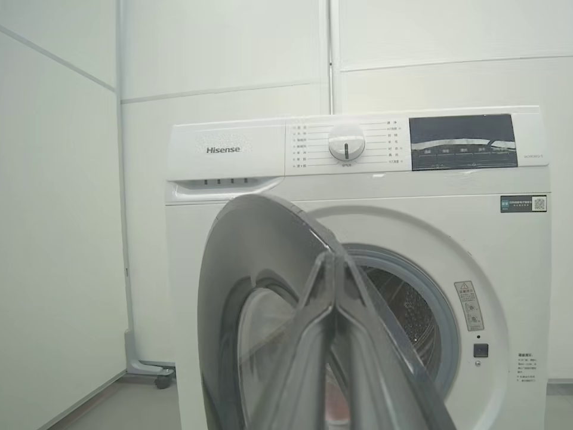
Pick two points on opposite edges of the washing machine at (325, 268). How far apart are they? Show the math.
Real span ≈ 58.2 cm
Edge pixels: (169, 268), (550, 268)
Span in the image = 550 - 169 = 381 px
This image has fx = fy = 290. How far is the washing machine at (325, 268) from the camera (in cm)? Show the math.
Distance from the camera = focal length × real span / span in the image = 290 × 58.2 / 381 = 44.3 cm
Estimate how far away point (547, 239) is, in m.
0.410
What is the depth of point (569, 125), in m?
0.917
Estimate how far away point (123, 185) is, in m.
1.164
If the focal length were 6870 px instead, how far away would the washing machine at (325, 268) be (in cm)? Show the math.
Distance from the camera = focal length × real span / span in the image = 6870 × 58.2 / 381 = 1049.4 cm
